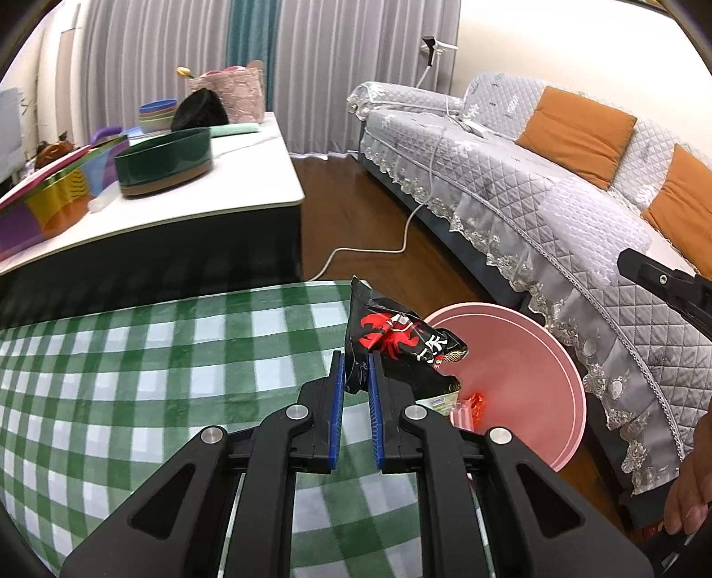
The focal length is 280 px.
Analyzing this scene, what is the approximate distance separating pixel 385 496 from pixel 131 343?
269 mm

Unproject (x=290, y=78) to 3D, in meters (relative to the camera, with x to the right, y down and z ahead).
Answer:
(-0.454, -1.459, 1.472)

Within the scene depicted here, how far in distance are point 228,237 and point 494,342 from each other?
1.233 ft

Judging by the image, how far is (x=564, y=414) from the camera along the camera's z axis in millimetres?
252

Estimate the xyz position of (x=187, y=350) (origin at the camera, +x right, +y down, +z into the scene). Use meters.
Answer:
(-0.156, 0.057, 0.217)

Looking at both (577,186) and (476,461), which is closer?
(476,461)

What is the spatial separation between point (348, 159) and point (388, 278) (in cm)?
137.3

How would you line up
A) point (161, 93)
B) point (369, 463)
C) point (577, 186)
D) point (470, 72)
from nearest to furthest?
point (369, 463) < point (577, 186) < point (161, 93) < point (470, 72)

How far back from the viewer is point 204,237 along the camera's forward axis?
0.756 feet

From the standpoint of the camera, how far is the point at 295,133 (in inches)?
69.83

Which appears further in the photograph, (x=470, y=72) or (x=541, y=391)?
(x=470, y=72)

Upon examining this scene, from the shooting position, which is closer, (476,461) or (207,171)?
(476,461)

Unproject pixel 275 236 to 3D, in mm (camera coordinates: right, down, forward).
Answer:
(-78, -51, 257)

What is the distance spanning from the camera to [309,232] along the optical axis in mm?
992

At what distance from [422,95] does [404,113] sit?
0.32 metres

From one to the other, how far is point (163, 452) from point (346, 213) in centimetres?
108.7

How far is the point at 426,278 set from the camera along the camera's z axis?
2.743 feet

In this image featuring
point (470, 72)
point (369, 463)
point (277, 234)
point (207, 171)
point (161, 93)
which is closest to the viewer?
point (369, 463)

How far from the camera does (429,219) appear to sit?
3.135 feet

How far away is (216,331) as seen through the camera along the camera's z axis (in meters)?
0.24

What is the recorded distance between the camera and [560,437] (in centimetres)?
23.1

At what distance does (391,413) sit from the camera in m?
0.08

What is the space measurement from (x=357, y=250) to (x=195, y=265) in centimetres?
70.7
